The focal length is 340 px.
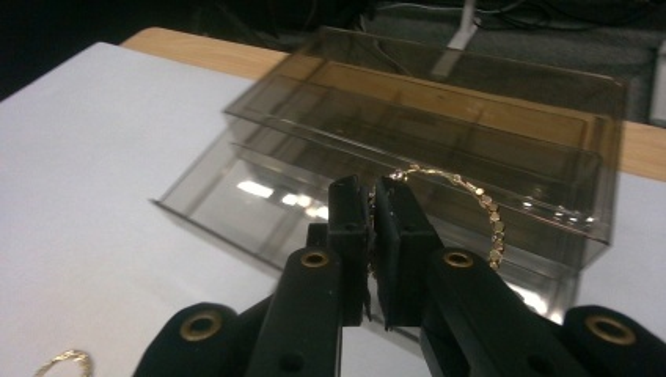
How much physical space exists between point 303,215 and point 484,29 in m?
1.56

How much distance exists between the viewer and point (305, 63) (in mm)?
295

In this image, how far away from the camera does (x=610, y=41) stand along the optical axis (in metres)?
1.33

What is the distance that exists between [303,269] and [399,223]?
25 mm

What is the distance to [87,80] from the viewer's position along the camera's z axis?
0.50 meters

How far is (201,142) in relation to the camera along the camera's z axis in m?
0.38

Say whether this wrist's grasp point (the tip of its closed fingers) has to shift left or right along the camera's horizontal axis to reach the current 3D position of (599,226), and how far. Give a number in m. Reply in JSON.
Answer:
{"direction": "right", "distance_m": 0.111}

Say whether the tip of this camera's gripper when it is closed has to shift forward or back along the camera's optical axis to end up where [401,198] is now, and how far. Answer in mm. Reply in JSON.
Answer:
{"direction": "back", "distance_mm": 19}

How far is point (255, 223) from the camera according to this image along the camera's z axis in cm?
30.5

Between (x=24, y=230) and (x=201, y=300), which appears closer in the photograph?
(x=201, y=300)

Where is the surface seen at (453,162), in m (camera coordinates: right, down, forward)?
(0.099, -0.021, 0.280)

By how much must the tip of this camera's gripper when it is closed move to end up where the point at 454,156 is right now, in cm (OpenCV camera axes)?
(9.2, -3.3, 16.9)

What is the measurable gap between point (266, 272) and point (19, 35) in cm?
97.9

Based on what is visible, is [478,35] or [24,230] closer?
[24,230]

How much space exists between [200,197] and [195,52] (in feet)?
1.06

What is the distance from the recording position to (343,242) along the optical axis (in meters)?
0.08

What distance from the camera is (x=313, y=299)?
0.06m

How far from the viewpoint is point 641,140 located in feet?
1.07

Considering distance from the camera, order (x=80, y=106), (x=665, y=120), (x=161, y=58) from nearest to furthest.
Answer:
(x=80, y=106)
(x=161, y=58)
(x=665, y=120)

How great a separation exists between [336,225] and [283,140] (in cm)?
18.1

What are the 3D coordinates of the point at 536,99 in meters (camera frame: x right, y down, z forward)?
(0.147, -0.064, 0.245)

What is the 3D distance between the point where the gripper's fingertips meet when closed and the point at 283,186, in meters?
0.18

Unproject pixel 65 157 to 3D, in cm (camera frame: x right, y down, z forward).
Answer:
(-31.1, -3.5, 39.4)

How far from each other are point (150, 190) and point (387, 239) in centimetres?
32.9

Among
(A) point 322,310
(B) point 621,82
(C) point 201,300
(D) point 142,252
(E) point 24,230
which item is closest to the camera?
(A) point 322,310

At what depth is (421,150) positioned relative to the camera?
0.29 metres
